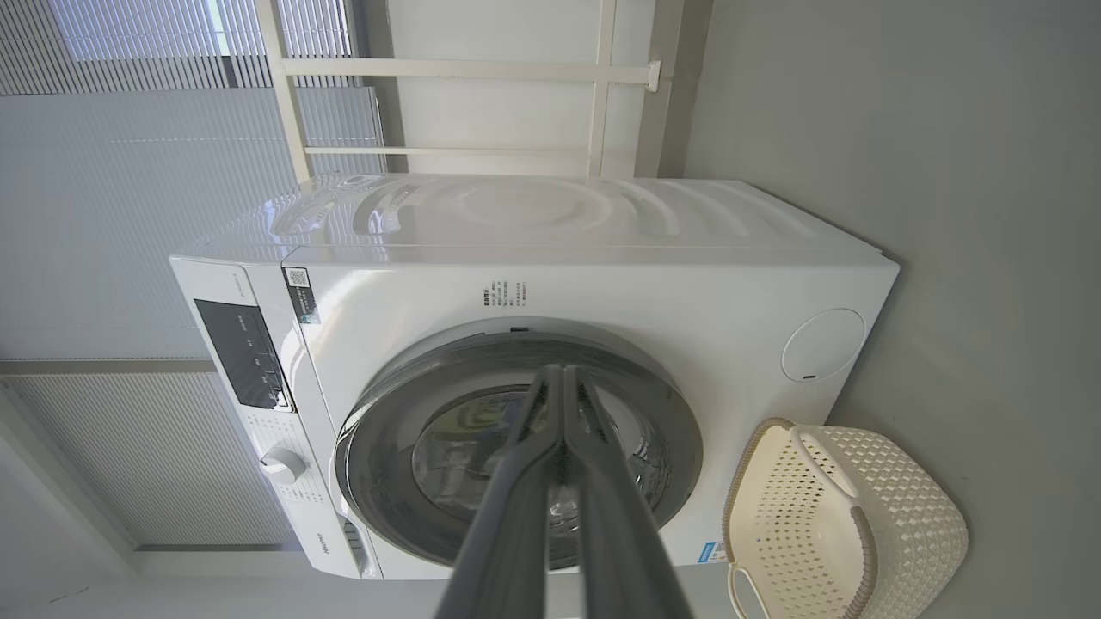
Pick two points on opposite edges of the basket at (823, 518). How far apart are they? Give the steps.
Physical size ≈ 30.1 cm
Edge pixels: (723, 518), (962, 518)
Apparent size = 962 - 723 = 239 px
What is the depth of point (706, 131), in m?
0.992
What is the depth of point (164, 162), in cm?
110.1
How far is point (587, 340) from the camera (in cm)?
43.0
